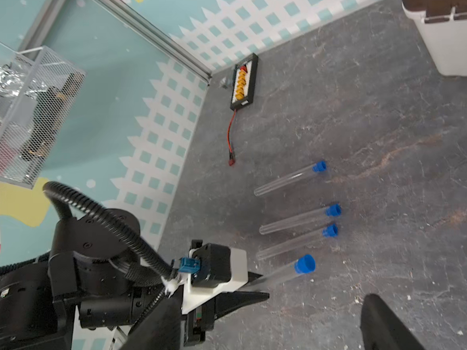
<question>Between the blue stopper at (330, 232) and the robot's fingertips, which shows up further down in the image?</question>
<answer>The robot's fingertips are further down in the image.</answer>
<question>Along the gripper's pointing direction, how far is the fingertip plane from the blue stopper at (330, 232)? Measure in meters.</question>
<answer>Close to 0.258 m.</answer>
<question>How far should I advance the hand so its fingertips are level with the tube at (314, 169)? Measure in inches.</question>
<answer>13.8 in or so.</answer>
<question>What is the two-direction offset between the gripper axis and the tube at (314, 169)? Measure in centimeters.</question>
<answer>Move the gripper 7.8 cm right and 12.1 cm down.</answer>
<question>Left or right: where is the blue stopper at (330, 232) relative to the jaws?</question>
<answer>Hmm, right.</answer>
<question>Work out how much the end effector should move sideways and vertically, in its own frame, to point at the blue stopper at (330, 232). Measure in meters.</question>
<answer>Go 0.092 m right and 0.172 m down.</answer>
